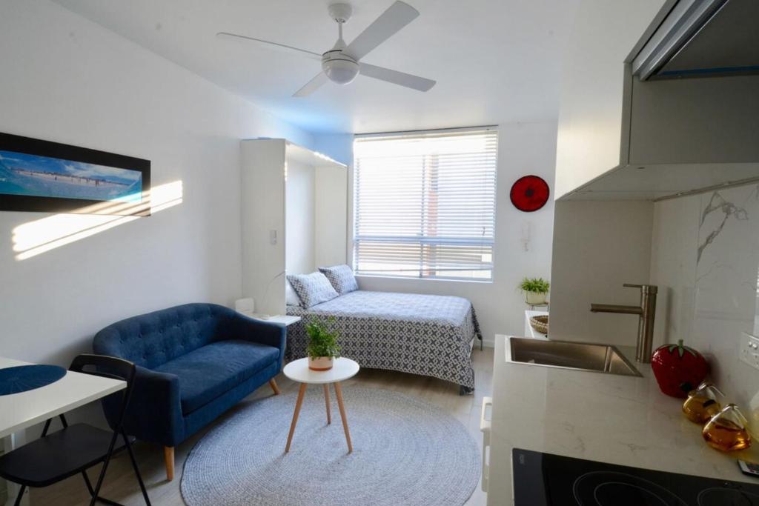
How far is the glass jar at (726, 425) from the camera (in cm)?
99.0
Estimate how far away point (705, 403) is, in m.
1.134
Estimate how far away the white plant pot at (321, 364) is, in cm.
250.8
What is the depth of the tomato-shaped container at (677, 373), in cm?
127.7
